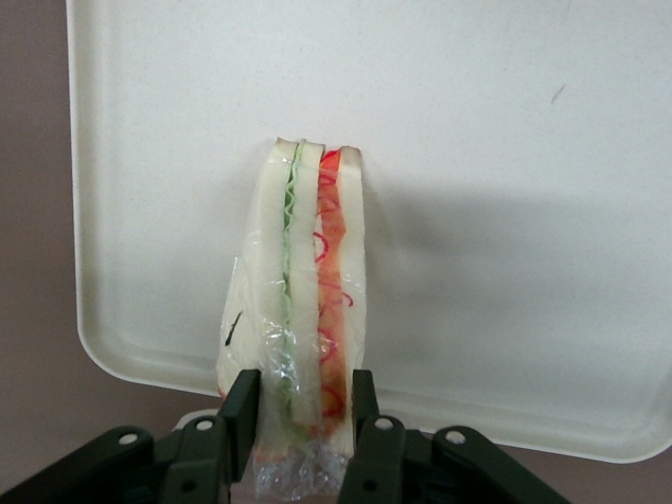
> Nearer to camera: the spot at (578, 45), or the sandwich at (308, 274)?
sandwich at (308, 274)
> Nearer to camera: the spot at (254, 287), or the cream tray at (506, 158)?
spot at (254, 287)
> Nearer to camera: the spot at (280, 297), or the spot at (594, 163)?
spot at (280, 297)
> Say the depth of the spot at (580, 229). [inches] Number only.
8.7
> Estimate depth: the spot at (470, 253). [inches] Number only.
9.0
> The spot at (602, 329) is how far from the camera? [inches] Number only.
9.4
